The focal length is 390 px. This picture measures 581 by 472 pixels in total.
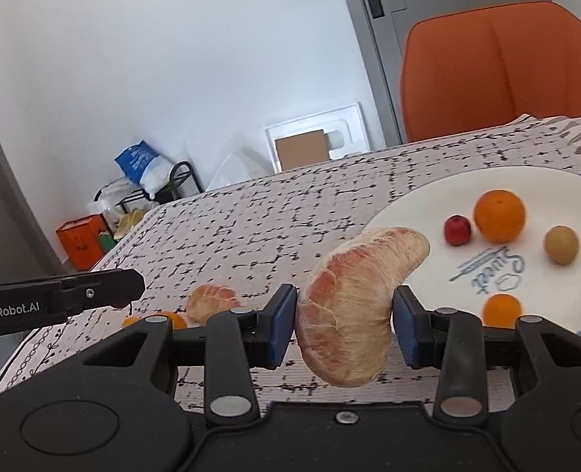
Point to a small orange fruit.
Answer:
[503,310]

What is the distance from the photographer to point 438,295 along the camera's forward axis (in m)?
0.252

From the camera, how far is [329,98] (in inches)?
64.94

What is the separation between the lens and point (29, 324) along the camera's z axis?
141 mm

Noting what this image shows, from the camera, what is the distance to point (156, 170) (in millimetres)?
1885

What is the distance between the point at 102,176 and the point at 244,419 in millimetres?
2464

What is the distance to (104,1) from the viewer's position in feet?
5.342

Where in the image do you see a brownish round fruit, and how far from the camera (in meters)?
(561, 244), 0.214 meters

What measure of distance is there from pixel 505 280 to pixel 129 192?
6.837 feet

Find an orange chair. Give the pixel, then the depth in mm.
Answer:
[510,68], 632 mm

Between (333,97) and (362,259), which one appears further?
(333,97)

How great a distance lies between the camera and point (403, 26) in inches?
54.76

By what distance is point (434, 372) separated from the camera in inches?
8.11

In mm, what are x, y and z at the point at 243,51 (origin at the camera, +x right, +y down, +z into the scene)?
(-233, -822, 1632)

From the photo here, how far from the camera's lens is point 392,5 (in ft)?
4.447

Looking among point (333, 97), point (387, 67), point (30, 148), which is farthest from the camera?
point (30, 148)

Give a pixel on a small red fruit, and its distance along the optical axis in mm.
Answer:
[457, 229], 280 mm

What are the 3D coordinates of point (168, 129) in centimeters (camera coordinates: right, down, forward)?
(-65.2, -54.0, 193.4)

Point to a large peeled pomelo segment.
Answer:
[354,304]

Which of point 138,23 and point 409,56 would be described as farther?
point 138,23

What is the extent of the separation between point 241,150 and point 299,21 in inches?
25.61

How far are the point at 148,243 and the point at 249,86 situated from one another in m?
1.366

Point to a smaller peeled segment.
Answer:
(213,302)
